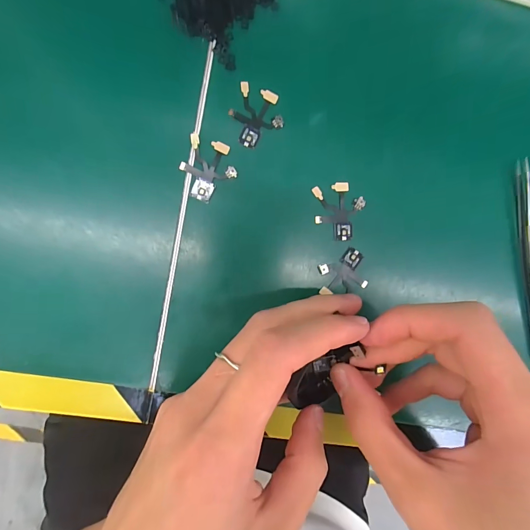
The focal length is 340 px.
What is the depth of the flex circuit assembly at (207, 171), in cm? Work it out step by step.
Opposite edges: (219, 141), (197, 200)
Real span ≈ 3.6 cm
Apparent span = √((219 - 197)² + (200 - 141)²) = 63 px
Depth = focal length · real span / apparent span = 340 · 3.6 / 63 = 19.4 cm
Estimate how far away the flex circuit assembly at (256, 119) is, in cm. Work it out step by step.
Opposite edges: (247, 81), (247, 148)
Real span ≈ 4.0 cm
Apparent span = 148 - 81 = 67 px
Depth = focal length · real span / apparent span = 340 · 4.0 / 67 = 20.3 cm
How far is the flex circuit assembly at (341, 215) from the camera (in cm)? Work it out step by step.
Opposite edges: (338, 182), (338, 241)
Real span ≈ 3.6 cm
Apparent span = 241 - 182 = 59 px
Depth = focal length · real span / apparent span = 340 · 3.6 / 59 = 20.7 cm
